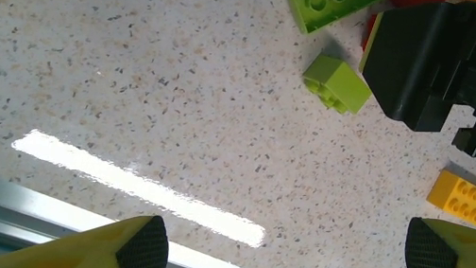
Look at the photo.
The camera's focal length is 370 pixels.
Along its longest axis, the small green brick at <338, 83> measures 1.7 inches.
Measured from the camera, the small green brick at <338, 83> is 8.8 inches away.
